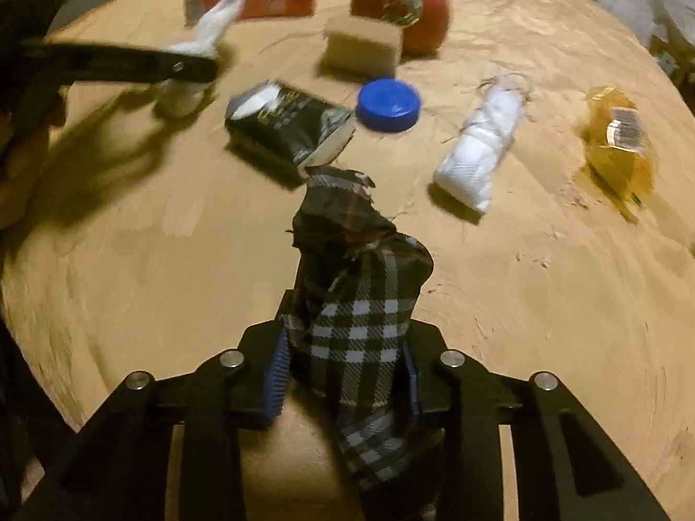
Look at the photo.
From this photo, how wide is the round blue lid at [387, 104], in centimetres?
3.7 cm

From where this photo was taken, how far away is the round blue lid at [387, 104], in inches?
7.0 in

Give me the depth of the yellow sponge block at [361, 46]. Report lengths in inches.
7.2 in

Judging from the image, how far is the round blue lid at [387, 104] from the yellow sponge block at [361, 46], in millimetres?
45 mm

